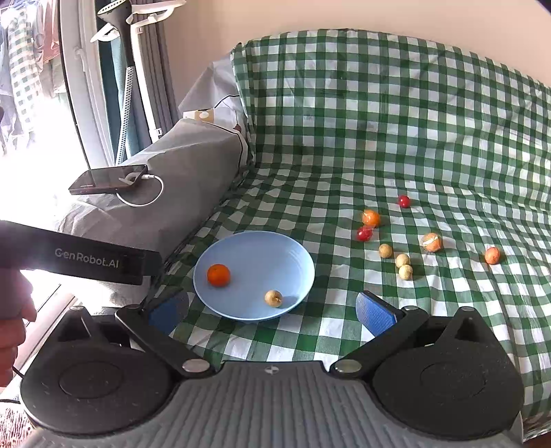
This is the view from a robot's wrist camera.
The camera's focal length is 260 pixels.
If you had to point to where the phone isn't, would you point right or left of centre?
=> Right
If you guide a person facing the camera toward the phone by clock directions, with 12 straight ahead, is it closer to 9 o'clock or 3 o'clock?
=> 3 o'clock
